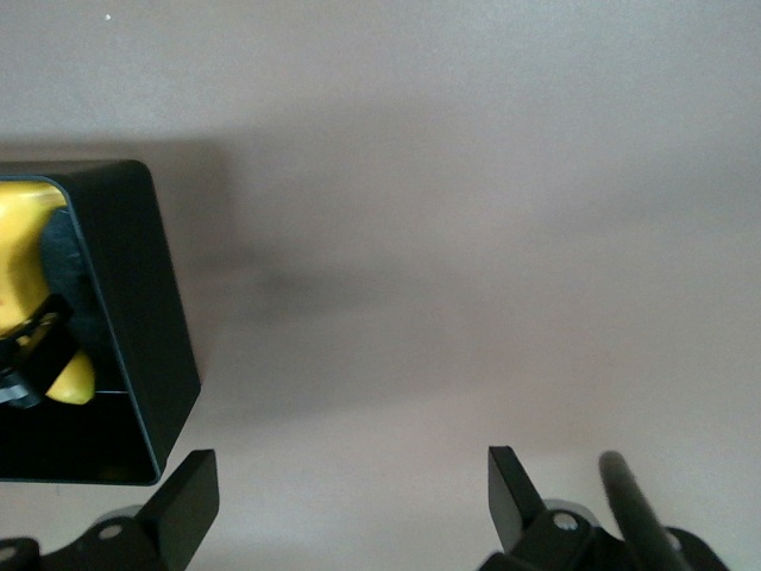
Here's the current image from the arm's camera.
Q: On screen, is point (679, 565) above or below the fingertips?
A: below
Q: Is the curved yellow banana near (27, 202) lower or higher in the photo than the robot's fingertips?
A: higher
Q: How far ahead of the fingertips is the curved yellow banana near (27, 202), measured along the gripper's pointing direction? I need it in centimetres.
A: 13.3 centimetres
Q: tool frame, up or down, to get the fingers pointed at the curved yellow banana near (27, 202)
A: up
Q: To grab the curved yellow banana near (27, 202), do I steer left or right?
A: left
